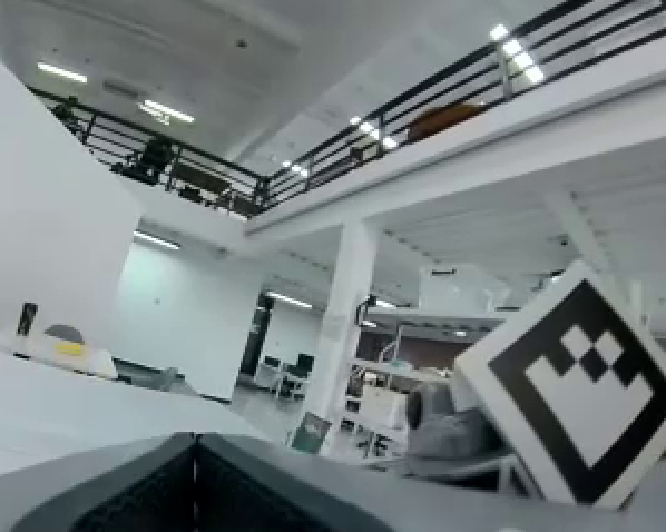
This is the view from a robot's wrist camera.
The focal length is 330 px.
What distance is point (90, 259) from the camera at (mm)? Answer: About 2286 mm
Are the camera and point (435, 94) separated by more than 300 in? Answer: No
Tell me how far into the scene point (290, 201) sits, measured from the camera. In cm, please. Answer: About 408.4 cm
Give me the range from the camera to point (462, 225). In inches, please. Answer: About 134.1 in
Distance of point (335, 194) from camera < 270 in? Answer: Yes
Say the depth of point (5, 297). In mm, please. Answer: About 1736 mm
